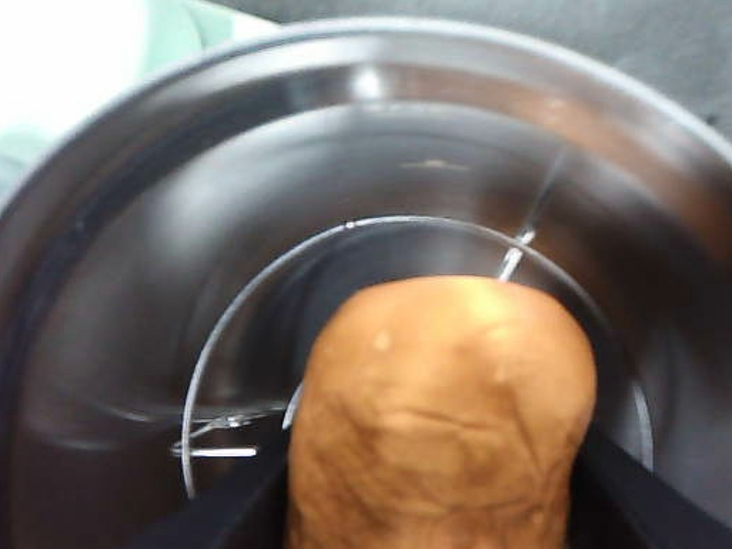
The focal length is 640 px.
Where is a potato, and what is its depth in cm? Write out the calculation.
Pixel: (440, 471)
Edge pixels: (288, 451), (577, 451)
Apparent span = 577 - 288 = 289 px
Real span ≈ 4.3 cm
Distance from the camera = focal length * real span / apparent span = 640 * 4.3 / 289 = 9.5 cm
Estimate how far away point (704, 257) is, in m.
0.126
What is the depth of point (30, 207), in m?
0.117
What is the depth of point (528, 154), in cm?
12.4
